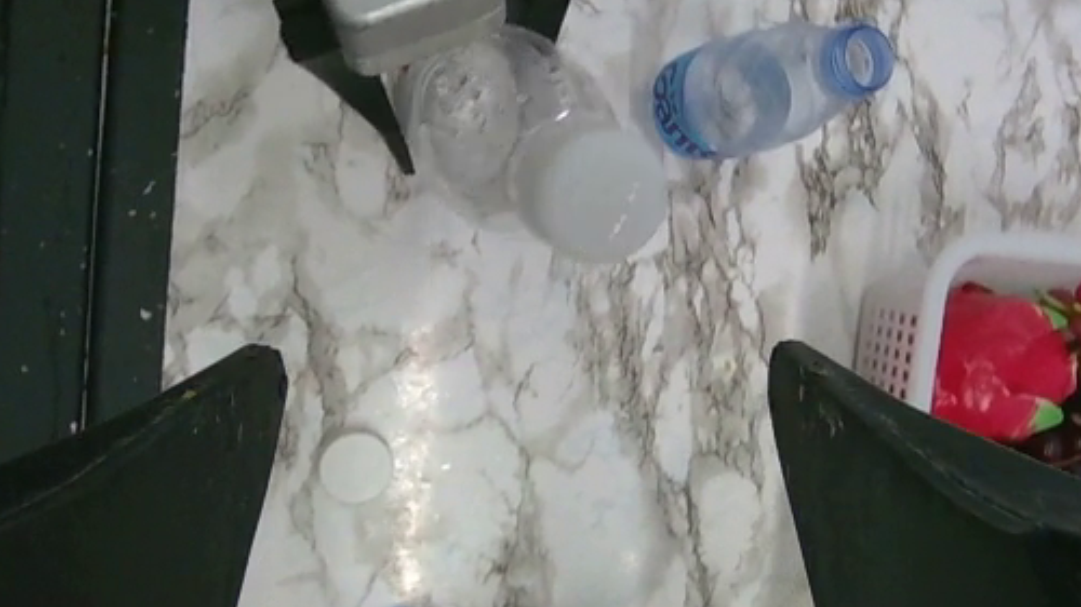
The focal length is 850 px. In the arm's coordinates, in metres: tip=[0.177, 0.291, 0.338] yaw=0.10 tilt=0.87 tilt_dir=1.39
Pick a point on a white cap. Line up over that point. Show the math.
White cap: at (591, 182)
Where the gripper would land: (360, 262)
Gap right in the image ≈ 0.025 m
Gap up in the image ≈ 0.033 m
Image right, in the arm's axes = (cos(yaw), sin(yaw)) = (cos(0.10), sin(0.10)) = (0.995, 0.100)
Image up, in the arm's axes = (-sin(yaw), cos(yaw)) = (-0.100, 0.995)
Move = gap right × image right + gap up × image up = 0.025 × (0.995, 0.100) + 0.033 × (-0.100, 0.995) = (0.022, 0.035) m
Goal = tip + move = (0.177, 0.291) + (0.022, 0.035) = (0.199, 0.326) m
Distance to move = √(0.022² + 0.035²) = 0.041 m
Lined up before moving (within 0.02 m)? 0.041 ≥ 0.02, so no
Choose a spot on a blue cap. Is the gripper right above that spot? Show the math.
Blue cap: at (857, 57)
Where the gripper would land: (360, 262)
Gap right in the image ≈ 0.193 m
Gap up in the image ≈ 0.090 m
Image right, in the arm's axes = (cos(yaw), sin(yaw)) = (cos(0.10), sin(0.10)) = (0.995, 0.100)
Image up, in the arm's axes = (-sin(yaw), cos(yaw)) = (-0.100, 0.995)
Move = gap right × image right + gap up × image up = 0.193 × (0.995, 0.100) + 0.090 × (-0.100, 0.995) = (0.183, 0.109) m
Goal = tip + move = (0.177, 0.291) + (0.183, 0.109) = (0.360, 0.400) m
Distance to move = √(0.183² + 0.109²) = 0.213 m
Lined up (within 0.02 m)? 0.213 ≥ 0.02, so no
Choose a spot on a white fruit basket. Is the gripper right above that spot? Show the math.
White fruit basket: at (1015, 262)
Where the gripper would land: (360, 262)
Gap right in the image ≈ 0.348 m
Gap up in the image ≈ -0.006 m
Image right, in the arm's axes = (cos(yaw), sin(yaw)) = (cos(0.10), sin(0.10)) = (0.995, 0.100)
Image up, in the arm's axes = (-sin(yaw), cos(yaw)) = (-0.100, 0.995)
Move = gap right × image right + gap up × image up = 0.348 × (0.995, 0.100) + (-0.006) × (-0.100, 0.995) = (0.347, 0.029) m
Goal = tip + move = (0.177, 0.291) + (0.347, 0.029) = (0.524, 0.320) m
Distance to move = √(0.347² + 0.029²) = 0.348 m
Lined up (within 0.02 m)? 0.348 ≥ 0.02, so no
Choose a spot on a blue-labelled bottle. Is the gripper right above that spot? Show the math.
Blue-labelled bottle: at (751, 93)
Where the gripper would land: (360, 262)
Gap right in the image ≈ 0.171 m
Gap up in the image ≈ 0.080 m
Image right, in the arm's axes = (cos(yaw), sin(yaw)) = (cos(0.10), sin(0.10)) = (0.995, 0.100)
Image up, in the arm's axes = (-sin(yaw), cos(yaw)) = (-0.100, 0.995)
Move = gap right × image right + gap up × image up = 0.171 × (0.995, 0.100) + 0.080 × (-0.100, 0.995) = (0.162, 0.097) m
Goal = tip + move = (0.177, 0.291) + (0.162, 0.097) = (0.339, 0.388) m
Distance to move = √(0.162² + 0.097²) = 0.189 m
Lined up (within 0.02 m)? 0.189 ≥ 0.02, so no
